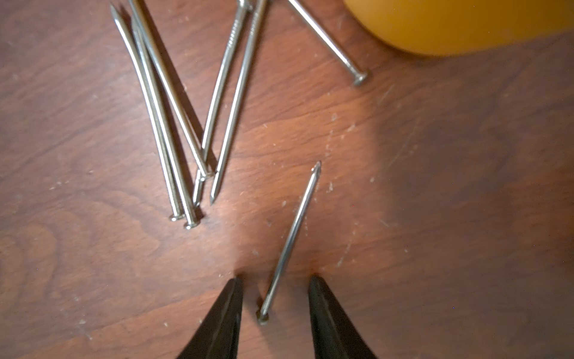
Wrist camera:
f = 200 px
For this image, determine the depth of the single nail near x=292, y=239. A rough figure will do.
About 0.09 m.

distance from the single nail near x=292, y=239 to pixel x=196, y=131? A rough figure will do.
About 0.06 m.

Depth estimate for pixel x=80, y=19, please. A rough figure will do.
About 0.07 m.

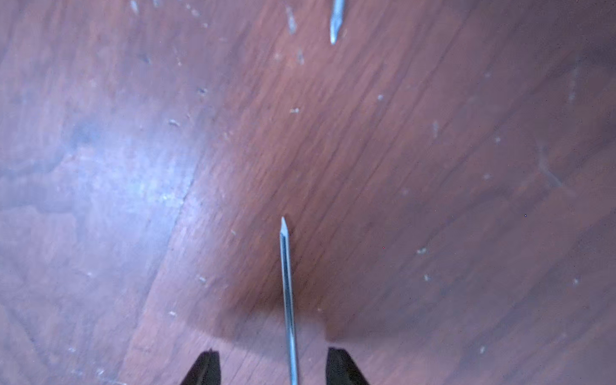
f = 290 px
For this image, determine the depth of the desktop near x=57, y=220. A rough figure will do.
About 0.08 m.

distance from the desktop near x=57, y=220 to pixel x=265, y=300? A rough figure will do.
About 0.07 m.

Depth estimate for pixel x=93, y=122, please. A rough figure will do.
About 0.07 m.

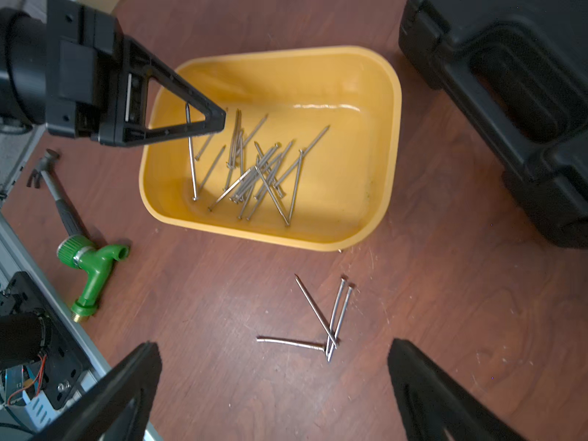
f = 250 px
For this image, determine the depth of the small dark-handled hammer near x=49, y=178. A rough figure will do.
About 0.37 m.

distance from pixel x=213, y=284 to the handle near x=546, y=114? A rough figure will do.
About 0.33 m.

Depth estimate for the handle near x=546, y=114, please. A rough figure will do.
About 0.20 m.

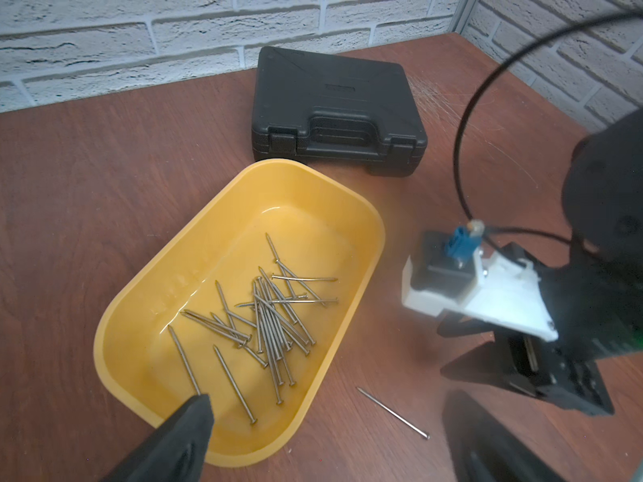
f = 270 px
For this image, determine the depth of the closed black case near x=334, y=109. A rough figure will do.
About 0.36 m.

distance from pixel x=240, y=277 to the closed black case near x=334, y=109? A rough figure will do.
About 0.23 m.

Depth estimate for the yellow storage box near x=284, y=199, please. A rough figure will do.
About 0.34 m.

